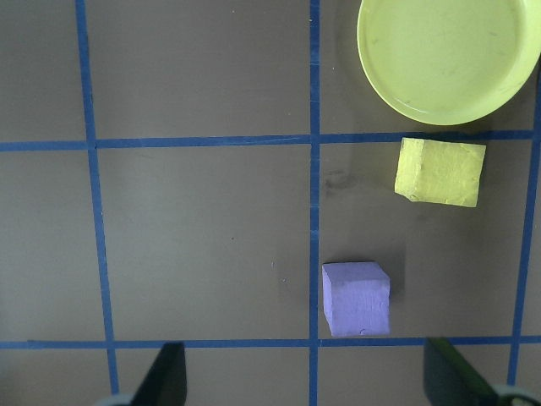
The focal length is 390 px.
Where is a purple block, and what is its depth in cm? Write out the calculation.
Pixel: (356, 287)
Opposite edges: (355, 263), (358, 335)
Size in the image = √((358 - 355)² + (335 - 263)²) = 72 px
True size ≈ 7.6 cm
Depth = focal length · true size / size in the image = 390 · 7.6 / 72 = 41.2 cm
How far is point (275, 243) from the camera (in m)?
0.443
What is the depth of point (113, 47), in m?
0.407
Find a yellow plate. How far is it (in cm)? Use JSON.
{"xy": [445, 61], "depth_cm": 40.1}
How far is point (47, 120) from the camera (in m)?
0.422
